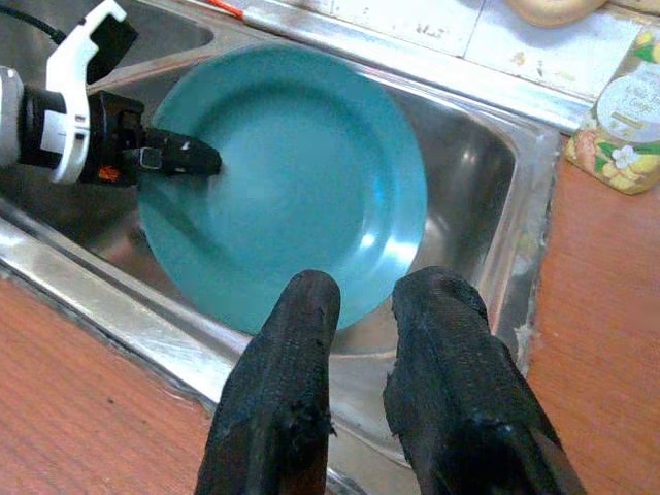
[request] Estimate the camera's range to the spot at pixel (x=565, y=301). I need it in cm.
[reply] About 24.0 cm.
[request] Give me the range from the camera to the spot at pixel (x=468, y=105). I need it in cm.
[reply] About 44.4 cm.
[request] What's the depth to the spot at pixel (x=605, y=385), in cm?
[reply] About 20.0 cm.
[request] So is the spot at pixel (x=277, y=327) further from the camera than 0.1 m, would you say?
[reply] No.
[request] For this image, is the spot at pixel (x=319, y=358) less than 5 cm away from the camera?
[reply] No.
